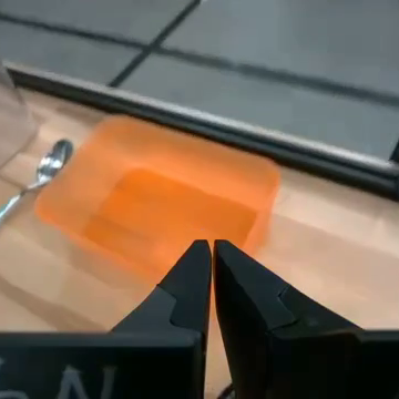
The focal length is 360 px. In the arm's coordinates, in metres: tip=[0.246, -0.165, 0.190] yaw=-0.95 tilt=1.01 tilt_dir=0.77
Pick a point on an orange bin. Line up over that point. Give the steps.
Orange bin: at (165, 205)
Going straight down, the gripper lands at: (259, 373)
Offset right in the picture ≈ -0.076 m
Offset up in the picture ≈ 0.157 m
Picture right, in the arm's axes = (cos(yaw), sin(yaw)) = (cos(-0.95), sin(-0.95)) = (0.582, -0.813)
Picture up, in the arm's axes = (-sin(yaw), cos(yaw)) = (0.813, 0.582)
Move = offset right * picture right + offset up * picture up = -0.076 * (0.582, -0.813) + 0.157 * (0.813, 0.582) = (0.083, 0.153) m
Goal = tip + move = (0.246, -0.165) + (0.083, 0.153) = (0.329, -0.012) m
Distance to move = sqrt(0.083^2 + 0.153^2) = 0.174 m
Lined up before moving (within 0.02 m)? 0.174 >= 0.02, so no
